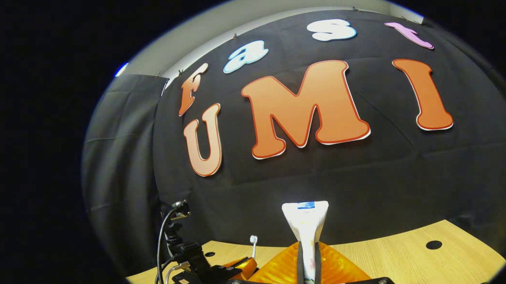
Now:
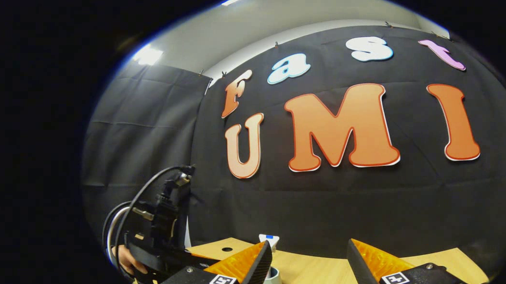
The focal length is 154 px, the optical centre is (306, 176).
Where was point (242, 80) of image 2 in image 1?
[198, 75]
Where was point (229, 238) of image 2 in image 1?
[209, 242]
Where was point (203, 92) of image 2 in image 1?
[159, 93]
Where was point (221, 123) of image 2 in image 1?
[178, 121]
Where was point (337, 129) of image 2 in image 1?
[299, 107]
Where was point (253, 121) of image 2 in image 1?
[210, 113]
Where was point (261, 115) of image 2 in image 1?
[217, 106]
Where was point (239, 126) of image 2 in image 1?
[196, 121]
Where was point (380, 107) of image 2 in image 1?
[344, 82]
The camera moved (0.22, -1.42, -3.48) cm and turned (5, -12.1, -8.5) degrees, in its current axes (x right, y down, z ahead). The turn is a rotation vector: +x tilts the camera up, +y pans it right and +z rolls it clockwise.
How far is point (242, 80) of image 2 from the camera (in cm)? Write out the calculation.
Match in image 1: (198, 75)
Lens distortion: too large to triangulate
Depth ≈ 67.2 cm
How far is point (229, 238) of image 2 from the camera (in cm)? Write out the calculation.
Match in image 1: (209, 242)
Lens distortion: too large to triangulate
Depth ≈ 69.2 cm
